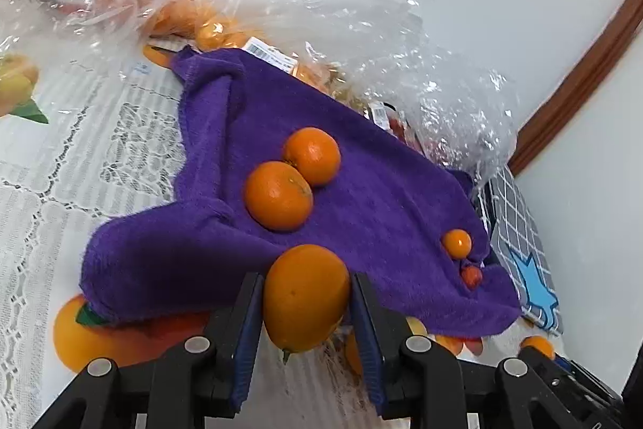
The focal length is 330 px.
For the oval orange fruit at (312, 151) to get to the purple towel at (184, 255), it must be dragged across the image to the left.
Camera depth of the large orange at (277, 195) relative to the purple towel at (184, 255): farther.
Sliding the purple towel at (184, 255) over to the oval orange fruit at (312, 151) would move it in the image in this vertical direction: up.
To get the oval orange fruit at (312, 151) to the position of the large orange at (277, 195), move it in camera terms 0.8 inches left, 1.2 inches down and 1.7 inches back.
